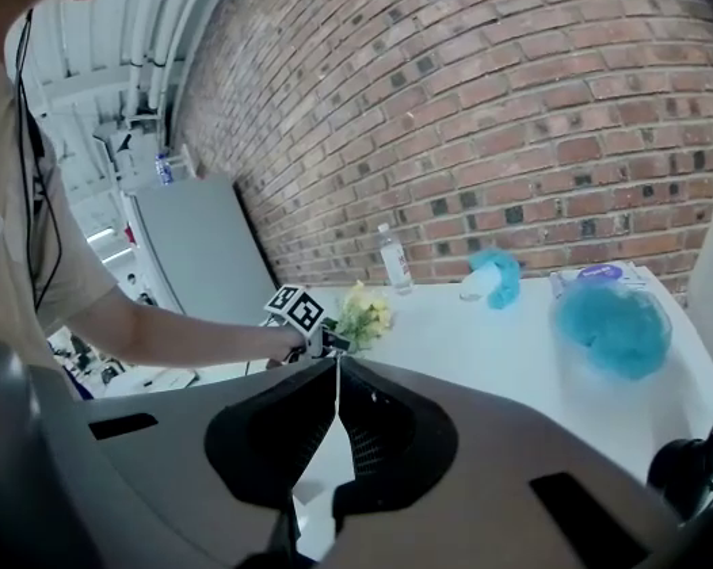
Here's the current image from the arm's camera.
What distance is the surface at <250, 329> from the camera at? 29.3 cm
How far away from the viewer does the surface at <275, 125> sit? 63.5 cm
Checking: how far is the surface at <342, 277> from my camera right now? 86.3 cm
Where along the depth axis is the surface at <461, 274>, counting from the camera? 56.5 cm
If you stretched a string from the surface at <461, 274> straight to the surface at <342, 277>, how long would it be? 47.0 cm
